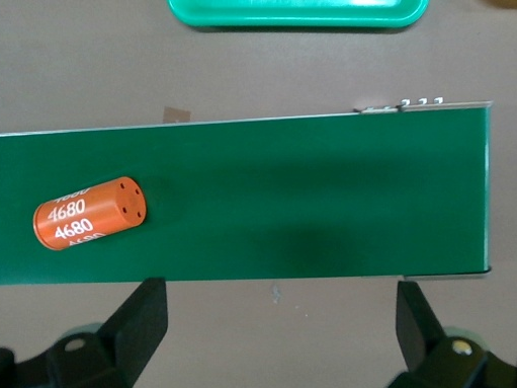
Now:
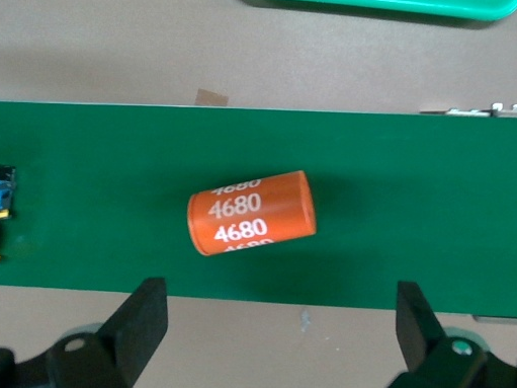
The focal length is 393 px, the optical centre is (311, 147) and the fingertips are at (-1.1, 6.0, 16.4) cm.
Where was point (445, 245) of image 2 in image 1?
[375, 219]
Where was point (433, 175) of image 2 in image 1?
[356, 164]
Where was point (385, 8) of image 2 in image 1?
[312, 25]
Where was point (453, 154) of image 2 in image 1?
[370, 145]
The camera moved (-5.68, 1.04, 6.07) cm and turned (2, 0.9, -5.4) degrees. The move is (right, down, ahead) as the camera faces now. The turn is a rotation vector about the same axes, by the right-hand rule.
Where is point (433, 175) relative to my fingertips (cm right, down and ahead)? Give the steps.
Match in image 1: (356, 164)
Lens distortion: small
With the camera's turn undone = (356, 164) rotated by (-2, -0.9, 5.4) degrees = (347, 182)
Disparity in x = 347 - 433 = -86 px
Pixels from centre = 347 - 311 = 36 px
Depth = (focal length * move right - pixels from centre * move ahead) / disparity = (393 * (-5.68) - 36 * 6.07) / (-86) = (-2232.24 - 218.52) / (-86) = -2450.76 / (-86) = 28.5 cm
Right of the camera = (x - centre x) * depth / focal length = (433 - 311) * 28.5 / 393 = 8.8 cm
Down from the camera = (y - centre y) * depth / focal length = (175 - 147) * 28.5 / 393 = 2.0 cm
Offset = (right, down, depth) - fingertips = (8.8, 2.0, 28.5) - (-1.1, 6.0, 16.4) = (9.9, -4.0, 12.1) cm
Between the fingers? no
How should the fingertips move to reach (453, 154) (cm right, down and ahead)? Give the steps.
Match in image 1: (370, 145)
Lens distortion: small
With the camera's turn undone = (370, 145) rotated by (-2, -0.9, 5.4) degrees = (363, 164)
Disparity in x = 363 - 453 = -90 px
Pixels from centre = 363 - 311 = 52 px
Depth = (focal length * move right - pixels from centre * move ahead) / disparity = (393 * (-5.68) - 52 * 6.07) / (-90) = (-2232.24 - 315.64) / (-90) = -2547.88 / (-90) = 28.3 cm
Right of the camera = (x - centre x) * depth / focal length = (453 - 311) * 28.3 / 393 = 10.2 cm
Down from the camera = (y - centre y) * depth / focal length = (154 - 147) * 28.3 / 393 = 0.5 cm
Offset = (right, down, depth) - fingertips = (10.2, 0.5, 28.3) - (-1.1, 6.0, 16.4) = (11.3, -5.5, 11.9) cm
Between the fingers? no
